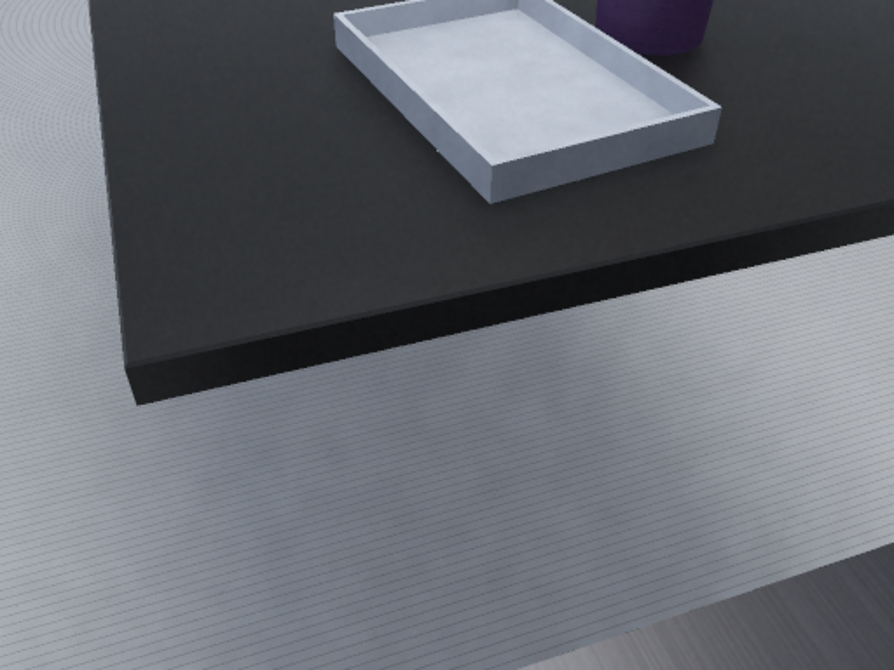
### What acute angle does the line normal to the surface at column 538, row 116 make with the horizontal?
approx. 90°

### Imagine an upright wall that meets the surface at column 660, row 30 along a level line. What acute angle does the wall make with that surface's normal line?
approx. 87°

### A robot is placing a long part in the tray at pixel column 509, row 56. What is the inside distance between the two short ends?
approx. 253 millimeters

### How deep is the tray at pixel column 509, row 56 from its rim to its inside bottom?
approx. 21 millimeters

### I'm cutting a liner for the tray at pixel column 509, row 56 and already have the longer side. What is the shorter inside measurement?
approx. 163 millimeters

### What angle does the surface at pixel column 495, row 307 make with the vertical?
approx. 0°

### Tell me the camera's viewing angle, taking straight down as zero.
approx. 49°

